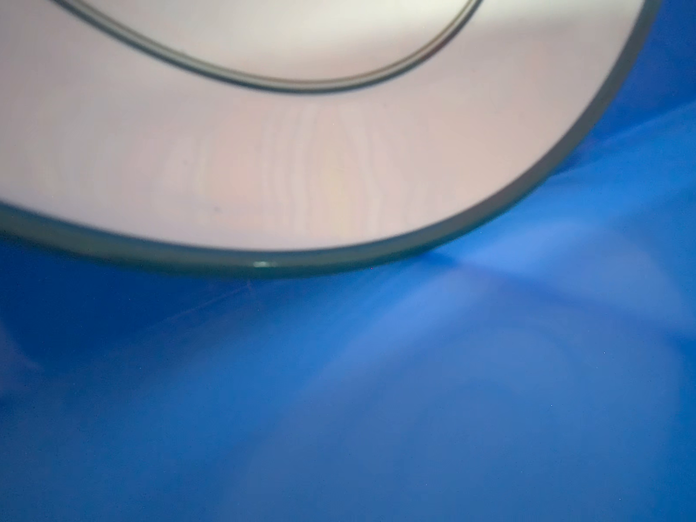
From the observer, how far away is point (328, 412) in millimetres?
95

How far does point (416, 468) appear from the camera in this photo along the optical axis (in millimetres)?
95

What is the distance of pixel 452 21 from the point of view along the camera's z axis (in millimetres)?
79

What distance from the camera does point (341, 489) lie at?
89 mm

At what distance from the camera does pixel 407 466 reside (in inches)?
3.72

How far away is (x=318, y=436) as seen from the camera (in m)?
0.09
